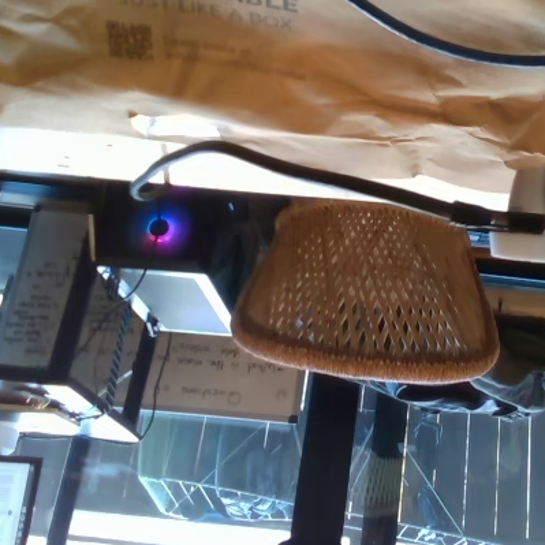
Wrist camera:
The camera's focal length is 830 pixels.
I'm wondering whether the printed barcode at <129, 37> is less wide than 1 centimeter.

no

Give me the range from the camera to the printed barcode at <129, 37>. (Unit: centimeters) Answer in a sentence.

The camera sees the printed barcode at <129, 37> at a depth of 44.4 centimeters.

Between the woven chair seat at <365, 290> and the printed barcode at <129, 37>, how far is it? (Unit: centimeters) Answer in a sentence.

The printed barcode at <129, 37> and the woven chair seat at <365, 290> sit about 108.3 centimeters from each other.

